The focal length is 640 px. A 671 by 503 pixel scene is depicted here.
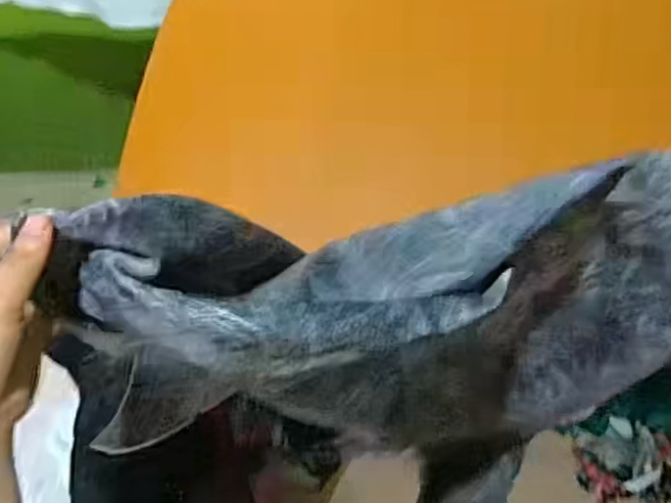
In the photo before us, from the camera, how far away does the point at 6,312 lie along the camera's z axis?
13.40 inches

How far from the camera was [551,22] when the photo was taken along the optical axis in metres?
0.892

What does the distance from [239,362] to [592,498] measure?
101.1 centimetres

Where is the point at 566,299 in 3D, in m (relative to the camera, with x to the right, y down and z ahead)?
(0.199, 0.042, 0.532)

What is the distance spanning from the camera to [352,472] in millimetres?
1199

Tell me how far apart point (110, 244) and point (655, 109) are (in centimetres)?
72.5

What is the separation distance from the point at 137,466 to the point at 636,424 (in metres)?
0.935

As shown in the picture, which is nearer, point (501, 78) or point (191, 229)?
point (191, 229)

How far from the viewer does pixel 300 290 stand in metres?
0.480

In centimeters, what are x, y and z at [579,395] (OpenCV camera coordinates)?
(22.4, 13.3, 56.9)

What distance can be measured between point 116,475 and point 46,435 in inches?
3.47

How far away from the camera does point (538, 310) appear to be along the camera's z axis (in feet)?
1.868

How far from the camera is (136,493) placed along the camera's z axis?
0.711 m

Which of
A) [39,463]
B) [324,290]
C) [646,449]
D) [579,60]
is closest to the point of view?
[324,290]

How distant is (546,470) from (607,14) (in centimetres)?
82.7

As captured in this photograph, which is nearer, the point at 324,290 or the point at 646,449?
the point at 324,290

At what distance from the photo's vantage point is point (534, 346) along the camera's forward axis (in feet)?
1.946

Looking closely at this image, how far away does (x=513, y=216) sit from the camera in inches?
17.16

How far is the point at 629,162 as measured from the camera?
0.398 meters

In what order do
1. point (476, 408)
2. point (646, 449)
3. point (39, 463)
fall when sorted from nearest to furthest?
point (39, 463), point (476, 408), point (646, 449)

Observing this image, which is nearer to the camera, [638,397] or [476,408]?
[476,408]

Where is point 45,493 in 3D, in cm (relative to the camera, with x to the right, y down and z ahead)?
(-27.9, 23.5, 64.7)

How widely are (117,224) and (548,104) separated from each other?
70.0 cm
